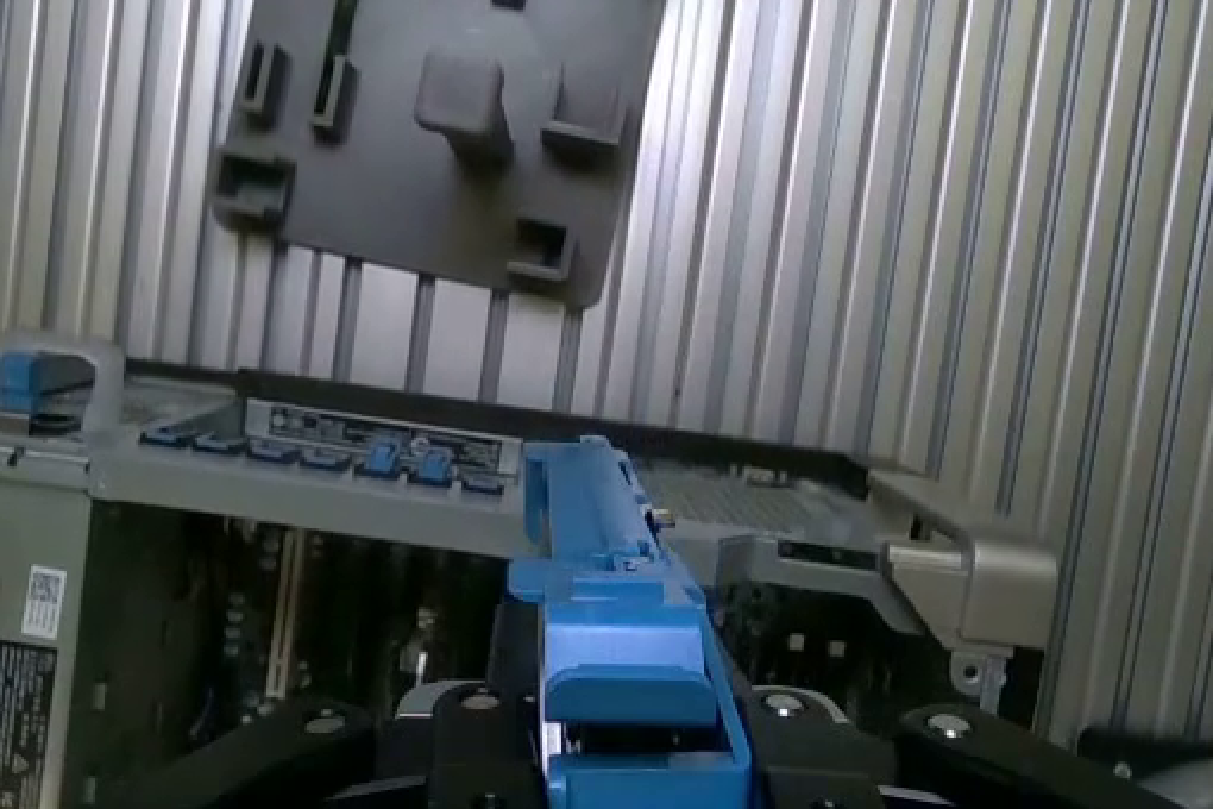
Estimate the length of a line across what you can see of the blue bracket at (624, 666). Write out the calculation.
Actual size ~ 2.3 cm
Opposite edges: (543, 682), (719, 649)
Size in the image = sqrt((719 - 543)**2 + (682 - 649)**2) = 179 px
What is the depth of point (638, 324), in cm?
49.4
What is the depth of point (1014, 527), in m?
0.347
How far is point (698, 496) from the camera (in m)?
0.405
